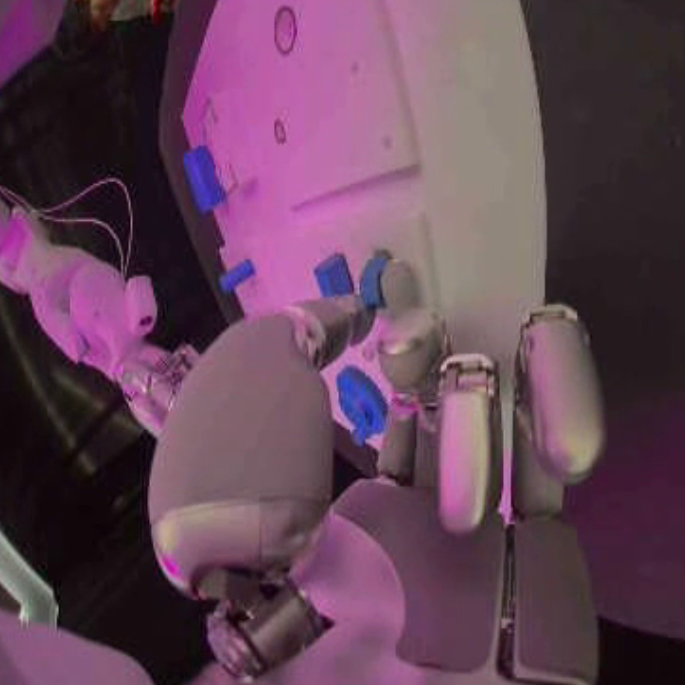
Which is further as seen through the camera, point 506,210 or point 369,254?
point 369,254

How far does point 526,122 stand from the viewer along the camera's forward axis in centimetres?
5.9

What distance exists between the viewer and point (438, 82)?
0.239ft

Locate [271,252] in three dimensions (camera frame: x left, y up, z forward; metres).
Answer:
(0.067, 0.067, 0.229)

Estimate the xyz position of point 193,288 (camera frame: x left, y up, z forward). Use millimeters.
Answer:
(382, 108, 589)

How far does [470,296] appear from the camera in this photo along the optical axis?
10.9 centimetres

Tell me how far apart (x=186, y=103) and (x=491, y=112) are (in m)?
0.355

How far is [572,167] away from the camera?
55mm

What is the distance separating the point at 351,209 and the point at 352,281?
36 millimetres

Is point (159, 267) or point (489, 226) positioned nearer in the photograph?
point (489, 226)

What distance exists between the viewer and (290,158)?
0.146m

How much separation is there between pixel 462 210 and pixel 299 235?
0.125 meters

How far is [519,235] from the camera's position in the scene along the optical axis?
0.080 m

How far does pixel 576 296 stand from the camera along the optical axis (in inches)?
2.85

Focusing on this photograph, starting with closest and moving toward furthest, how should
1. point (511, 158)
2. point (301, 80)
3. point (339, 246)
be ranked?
point (511, 158) < point (301, 80) < point (339, 246)

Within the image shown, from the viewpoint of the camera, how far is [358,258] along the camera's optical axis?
0.145m

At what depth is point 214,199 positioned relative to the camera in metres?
0.252

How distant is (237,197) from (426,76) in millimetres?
222

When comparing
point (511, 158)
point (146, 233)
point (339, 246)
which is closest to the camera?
point (511, 158)

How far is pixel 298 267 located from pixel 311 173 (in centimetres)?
7.5

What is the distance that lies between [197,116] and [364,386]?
0.304 metres

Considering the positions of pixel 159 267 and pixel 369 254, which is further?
pixel 159 267

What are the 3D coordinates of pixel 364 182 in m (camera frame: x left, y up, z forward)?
(-0.010, 0.067, 0.122)
